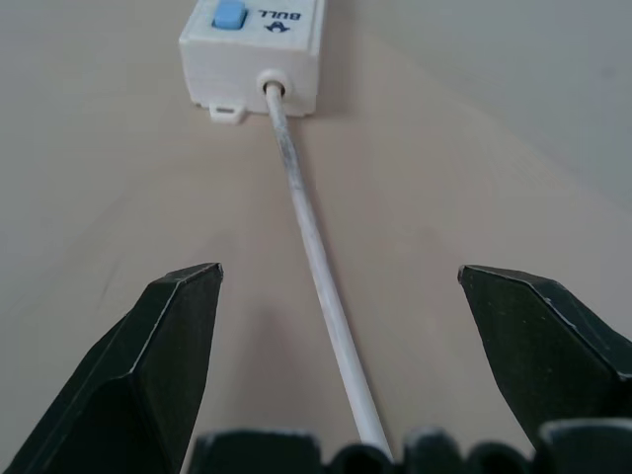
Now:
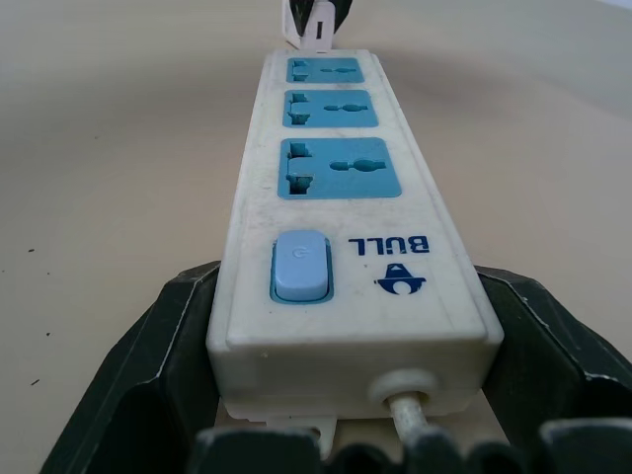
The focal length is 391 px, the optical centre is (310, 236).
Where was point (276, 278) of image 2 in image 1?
moved
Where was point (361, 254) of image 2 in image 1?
moved
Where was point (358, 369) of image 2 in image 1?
moved
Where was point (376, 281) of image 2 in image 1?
moved
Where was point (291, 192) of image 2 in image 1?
out of view
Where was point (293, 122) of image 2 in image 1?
out of view
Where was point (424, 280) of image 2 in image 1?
moved
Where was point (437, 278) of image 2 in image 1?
moved
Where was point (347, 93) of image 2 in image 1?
out of view
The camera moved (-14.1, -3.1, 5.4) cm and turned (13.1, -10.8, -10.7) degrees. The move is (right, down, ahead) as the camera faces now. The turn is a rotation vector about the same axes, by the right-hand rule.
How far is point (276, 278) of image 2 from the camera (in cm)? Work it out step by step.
Match in image 1: it moved, so can't triangulate
Depth by eye ≈ 7.3 cm
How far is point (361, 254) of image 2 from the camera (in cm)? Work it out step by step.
Match in image 1: it moved, so can't triangulate
Depth by eye ≈ 8.1 cm
